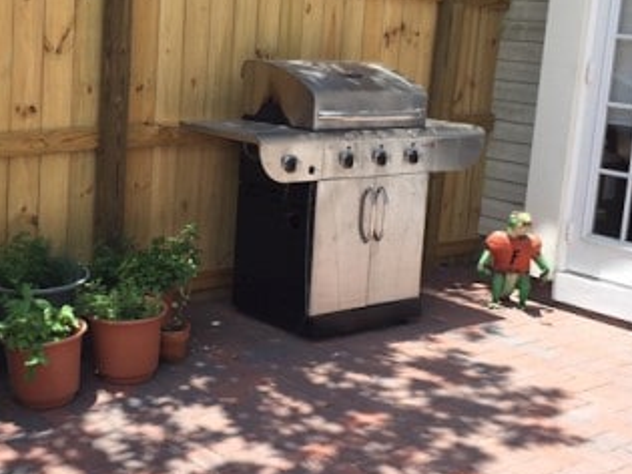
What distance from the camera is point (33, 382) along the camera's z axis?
4.11 m

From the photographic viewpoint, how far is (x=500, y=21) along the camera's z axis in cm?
705

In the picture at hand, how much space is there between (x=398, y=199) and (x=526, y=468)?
1.82 metres

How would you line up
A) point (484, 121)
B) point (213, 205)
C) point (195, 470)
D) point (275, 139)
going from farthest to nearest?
point (484, 121) > point (213, 205) > point (275, 139) > point (195, 470)

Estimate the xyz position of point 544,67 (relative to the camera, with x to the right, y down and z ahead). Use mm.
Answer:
(1401, -1048, 6289)

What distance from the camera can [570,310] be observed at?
6234 millimetres

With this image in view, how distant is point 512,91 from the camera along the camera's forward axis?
7068 mm

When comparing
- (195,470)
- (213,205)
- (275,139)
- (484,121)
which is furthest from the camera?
(484,121)

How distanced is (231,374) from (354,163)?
1.23 m

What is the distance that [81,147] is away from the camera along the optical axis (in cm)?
495

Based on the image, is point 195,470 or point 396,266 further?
point 396,266

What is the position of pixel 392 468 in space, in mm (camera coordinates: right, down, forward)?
(285, 881, 3929)

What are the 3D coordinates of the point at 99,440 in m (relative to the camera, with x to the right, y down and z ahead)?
(-0.86, 0.80, 3.96)

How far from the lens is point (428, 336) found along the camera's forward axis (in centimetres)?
557

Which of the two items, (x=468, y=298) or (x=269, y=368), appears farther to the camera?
(x=468, y=298)

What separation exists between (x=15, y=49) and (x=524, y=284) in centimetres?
326

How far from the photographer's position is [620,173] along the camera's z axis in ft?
19.7

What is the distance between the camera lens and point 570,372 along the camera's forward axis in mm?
5165

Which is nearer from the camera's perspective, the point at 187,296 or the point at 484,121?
the point at 187,296

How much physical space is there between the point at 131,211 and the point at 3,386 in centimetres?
129

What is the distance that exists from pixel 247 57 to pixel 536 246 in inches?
80.6

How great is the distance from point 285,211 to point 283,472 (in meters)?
1.77

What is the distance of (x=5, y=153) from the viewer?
4.65 m
